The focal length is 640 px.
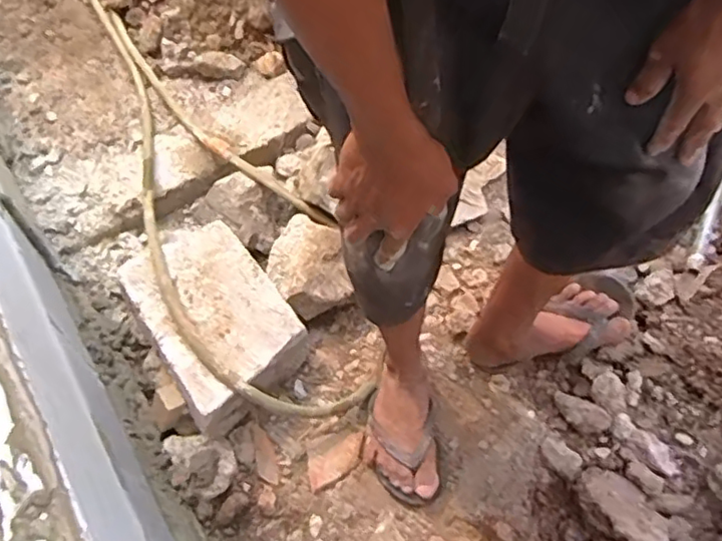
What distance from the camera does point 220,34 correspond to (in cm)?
137.3

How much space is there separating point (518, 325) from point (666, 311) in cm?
22.7

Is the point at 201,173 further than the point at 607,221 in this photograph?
Yes

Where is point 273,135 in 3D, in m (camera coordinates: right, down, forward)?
(-0.169, -0.260, 1.232)

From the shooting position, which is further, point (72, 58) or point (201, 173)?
point (72, 58)

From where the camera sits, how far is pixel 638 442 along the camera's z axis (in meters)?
0.864

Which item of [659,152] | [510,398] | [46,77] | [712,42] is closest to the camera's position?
[712,42]

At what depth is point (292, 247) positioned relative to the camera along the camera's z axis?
101.3cm

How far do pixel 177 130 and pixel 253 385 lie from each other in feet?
1.954

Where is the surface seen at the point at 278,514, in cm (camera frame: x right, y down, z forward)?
(-11.6, 34.2, 89.7)

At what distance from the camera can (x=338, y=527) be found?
34.71 inches

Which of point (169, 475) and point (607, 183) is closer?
point (607, 183)

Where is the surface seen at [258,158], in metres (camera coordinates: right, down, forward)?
(-0.197, -0.214, 1.221)

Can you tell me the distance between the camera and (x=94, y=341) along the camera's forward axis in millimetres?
1006

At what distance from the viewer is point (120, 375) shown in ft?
3.236

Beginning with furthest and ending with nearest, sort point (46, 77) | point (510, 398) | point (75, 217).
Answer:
point (46, 77), point (75, 217), point (510, 398)

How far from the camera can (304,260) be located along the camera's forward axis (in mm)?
989

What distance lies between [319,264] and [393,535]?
0.403m

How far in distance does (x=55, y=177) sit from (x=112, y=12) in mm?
475

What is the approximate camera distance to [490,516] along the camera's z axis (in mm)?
887

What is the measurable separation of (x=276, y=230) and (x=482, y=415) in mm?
474

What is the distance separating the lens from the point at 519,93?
20.35 inches

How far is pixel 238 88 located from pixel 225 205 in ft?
1.104
